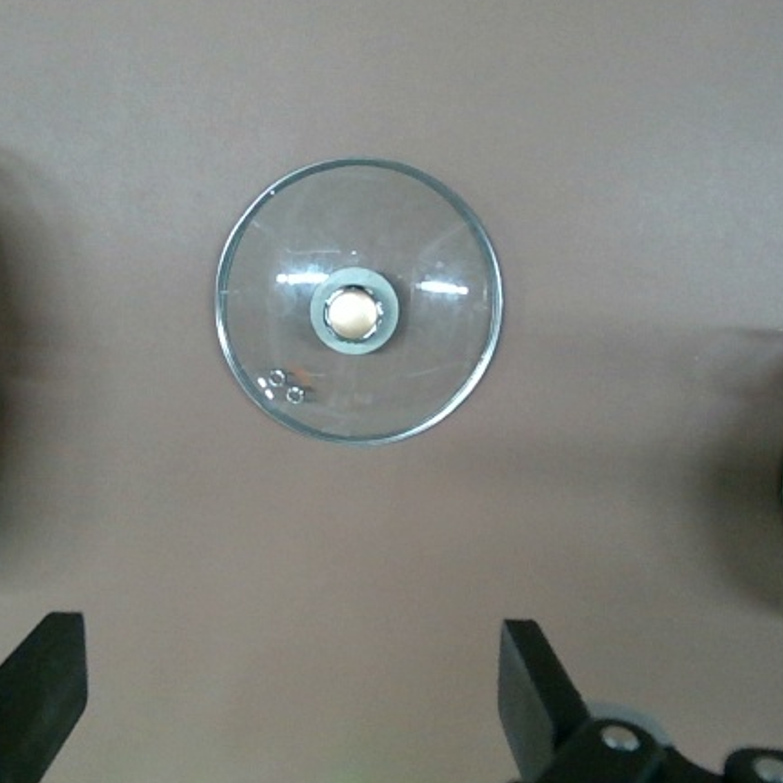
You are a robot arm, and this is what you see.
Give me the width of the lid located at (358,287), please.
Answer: 24 cm.
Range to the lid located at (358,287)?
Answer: 56 cm.
